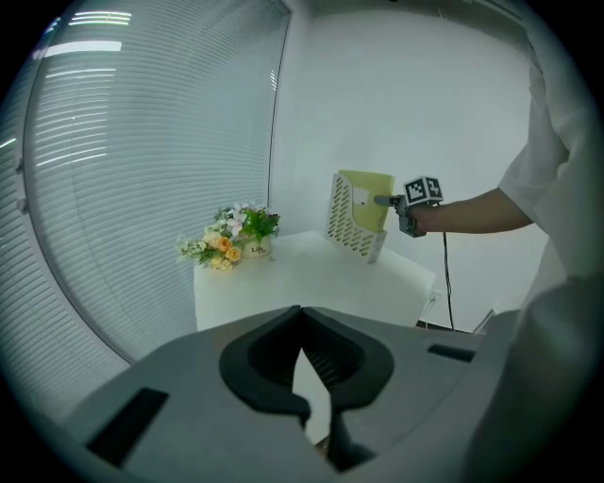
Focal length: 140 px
- folder visible: 1
- the spot at pixel (379,270) camera range (cm): 49.2
